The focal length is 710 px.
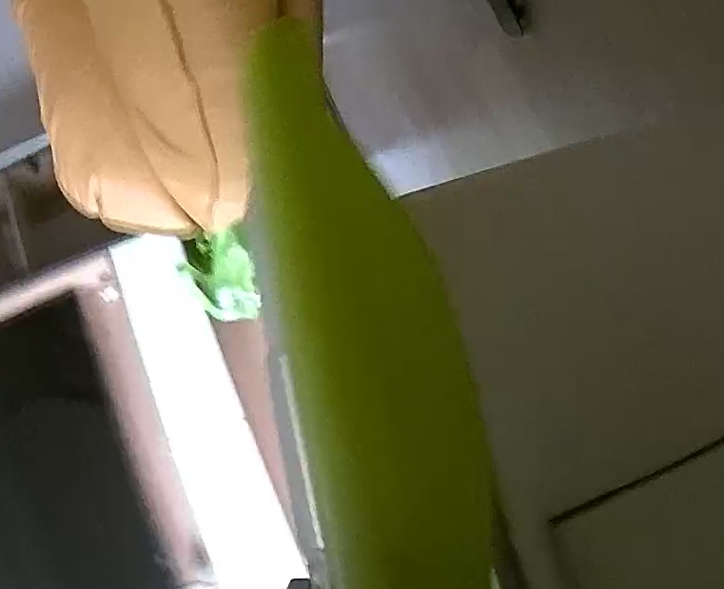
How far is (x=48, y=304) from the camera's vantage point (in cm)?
186.0

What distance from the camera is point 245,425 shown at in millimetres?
1768

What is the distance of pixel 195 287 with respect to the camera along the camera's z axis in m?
1.789

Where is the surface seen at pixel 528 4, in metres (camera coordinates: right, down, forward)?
(0.195, -0.358, 0.796)

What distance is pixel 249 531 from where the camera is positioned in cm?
170.7

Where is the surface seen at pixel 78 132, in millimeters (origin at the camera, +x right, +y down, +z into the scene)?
(-274, -168, 650)

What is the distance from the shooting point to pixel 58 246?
1862mm

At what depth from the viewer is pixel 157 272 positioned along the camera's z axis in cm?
181.0

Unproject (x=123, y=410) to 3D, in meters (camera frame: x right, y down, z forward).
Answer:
(-0.650, 0.298, 1.841)

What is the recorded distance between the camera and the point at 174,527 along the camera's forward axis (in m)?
1.807

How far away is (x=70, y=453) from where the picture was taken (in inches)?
70.74

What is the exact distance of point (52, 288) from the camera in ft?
6.020
